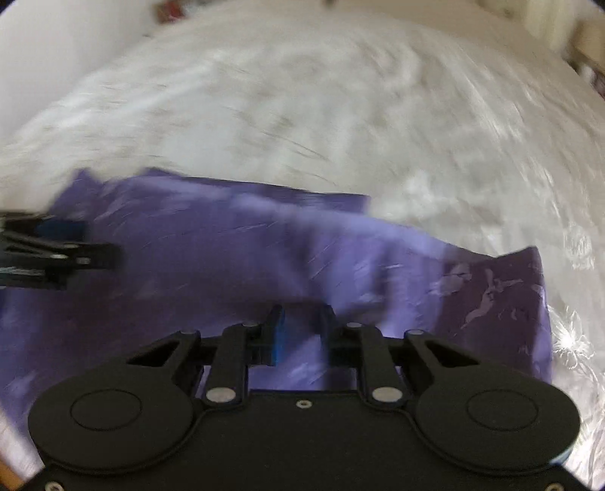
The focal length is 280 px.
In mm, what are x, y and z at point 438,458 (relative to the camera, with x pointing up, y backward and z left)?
(-37, -37, -24)

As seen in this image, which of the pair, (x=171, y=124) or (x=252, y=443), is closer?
(x=252, y=443)

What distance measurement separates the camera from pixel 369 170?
207mm

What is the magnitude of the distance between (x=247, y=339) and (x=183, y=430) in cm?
4.9

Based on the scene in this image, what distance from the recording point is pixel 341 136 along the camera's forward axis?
0.763 feet

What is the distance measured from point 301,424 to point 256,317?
0.327 ft

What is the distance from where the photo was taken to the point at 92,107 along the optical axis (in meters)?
0.34

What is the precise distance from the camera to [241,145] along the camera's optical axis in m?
0.24

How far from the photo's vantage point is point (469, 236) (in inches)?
6.96

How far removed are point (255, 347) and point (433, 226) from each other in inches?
5.78

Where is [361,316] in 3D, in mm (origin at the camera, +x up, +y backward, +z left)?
(-33, -142, -28)

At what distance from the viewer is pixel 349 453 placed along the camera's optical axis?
4.1cm

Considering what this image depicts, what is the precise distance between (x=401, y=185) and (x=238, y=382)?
179 millimetres

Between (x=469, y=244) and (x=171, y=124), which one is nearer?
(x=469, y=244)

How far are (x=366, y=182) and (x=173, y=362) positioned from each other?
17.5 cm

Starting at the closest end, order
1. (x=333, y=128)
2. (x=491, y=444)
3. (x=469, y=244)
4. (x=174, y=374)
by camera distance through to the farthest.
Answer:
(x=491, y=444), (x=174, y=374), (x=469, y=244), (x=333, y=128)

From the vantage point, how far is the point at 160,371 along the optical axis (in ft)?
0.20

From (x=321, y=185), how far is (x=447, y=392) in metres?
0.17

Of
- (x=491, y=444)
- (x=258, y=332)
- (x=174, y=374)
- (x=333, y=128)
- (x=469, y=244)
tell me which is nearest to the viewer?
(x=491, y=444)

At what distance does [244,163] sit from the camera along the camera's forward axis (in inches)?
8.71

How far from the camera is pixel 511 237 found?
0.17 meters

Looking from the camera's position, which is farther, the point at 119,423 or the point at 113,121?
the point at 113,121

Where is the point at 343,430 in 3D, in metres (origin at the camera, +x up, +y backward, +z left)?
(-0.035, -0.047, -0.007)
